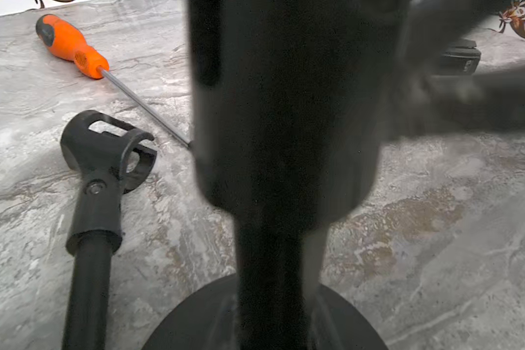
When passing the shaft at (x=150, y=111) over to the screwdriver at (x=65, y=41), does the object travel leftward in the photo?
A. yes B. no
A
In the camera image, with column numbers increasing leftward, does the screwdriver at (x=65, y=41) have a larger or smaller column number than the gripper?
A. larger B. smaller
A
